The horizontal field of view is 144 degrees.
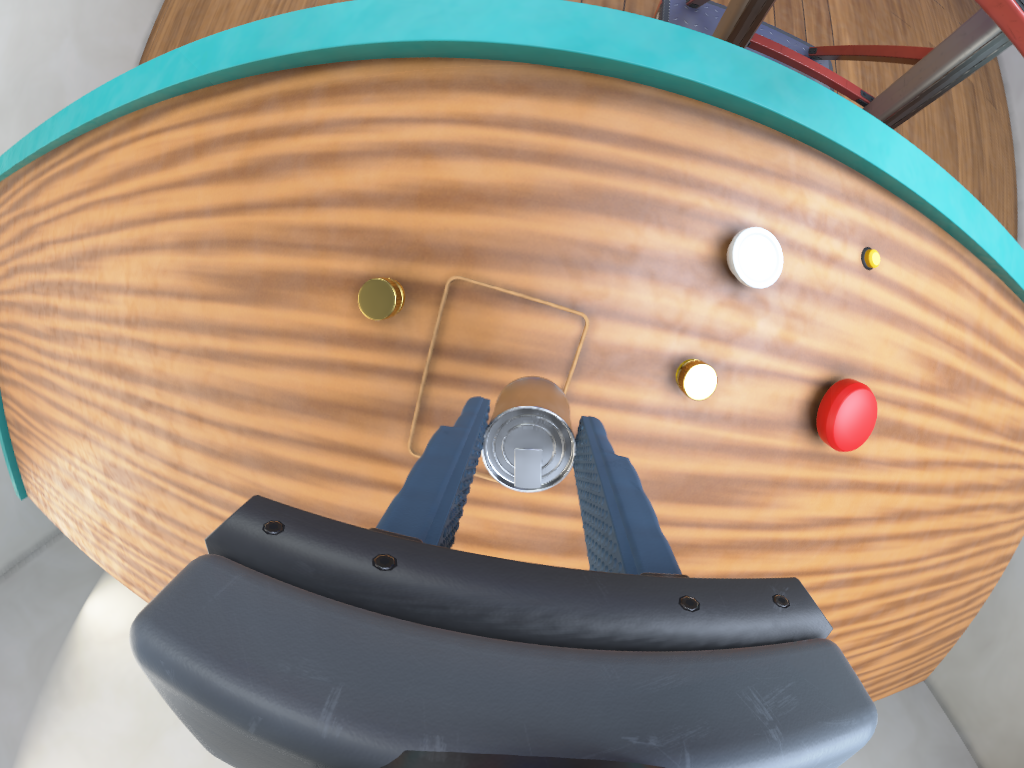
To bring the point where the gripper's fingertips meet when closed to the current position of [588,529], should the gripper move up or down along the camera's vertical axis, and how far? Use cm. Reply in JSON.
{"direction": "down", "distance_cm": 2.9}

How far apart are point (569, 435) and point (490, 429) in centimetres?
3.9

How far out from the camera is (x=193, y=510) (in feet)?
1.50

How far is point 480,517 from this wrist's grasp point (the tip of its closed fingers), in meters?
0.24

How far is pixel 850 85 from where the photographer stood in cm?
46.1

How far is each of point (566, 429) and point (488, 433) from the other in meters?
0.04

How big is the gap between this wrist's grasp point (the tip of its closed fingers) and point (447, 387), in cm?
18.2

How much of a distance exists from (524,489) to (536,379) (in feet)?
0.23

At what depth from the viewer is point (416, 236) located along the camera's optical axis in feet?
1.11

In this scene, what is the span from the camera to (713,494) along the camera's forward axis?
1.255 feet

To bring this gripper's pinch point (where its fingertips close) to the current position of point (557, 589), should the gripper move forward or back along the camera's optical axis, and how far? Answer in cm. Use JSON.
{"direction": "back", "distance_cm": 13.9}

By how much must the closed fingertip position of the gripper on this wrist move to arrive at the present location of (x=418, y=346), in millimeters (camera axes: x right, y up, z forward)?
(-96, 57, 159)

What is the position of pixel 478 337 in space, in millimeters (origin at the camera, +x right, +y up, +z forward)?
(-30, 41, 359)

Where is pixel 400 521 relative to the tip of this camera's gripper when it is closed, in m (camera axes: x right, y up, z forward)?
(-0.038, -0.012, -0.111)

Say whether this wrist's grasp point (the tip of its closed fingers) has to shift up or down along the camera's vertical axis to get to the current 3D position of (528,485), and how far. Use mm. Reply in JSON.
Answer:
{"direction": "down", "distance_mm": 30}

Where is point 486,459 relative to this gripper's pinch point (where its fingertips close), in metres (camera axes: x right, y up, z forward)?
(-0.023, -0.015, -0.003)

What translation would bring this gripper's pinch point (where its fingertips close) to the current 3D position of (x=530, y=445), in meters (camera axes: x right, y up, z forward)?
(-0.001, -0.008, -0.005)

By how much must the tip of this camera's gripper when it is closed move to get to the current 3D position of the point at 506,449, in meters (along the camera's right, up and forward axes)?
(-0.013, -0.010, -0.003)

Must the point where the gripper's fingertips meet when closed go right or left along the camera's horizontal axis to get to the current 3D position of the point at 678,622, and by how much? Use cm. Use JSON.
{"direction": "right", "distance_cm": 2.0}

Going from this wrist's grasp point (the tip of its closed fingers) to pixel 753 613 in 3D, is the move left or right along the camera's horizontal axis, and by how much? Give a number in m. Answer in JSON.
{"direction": "right", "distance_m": 0.038}
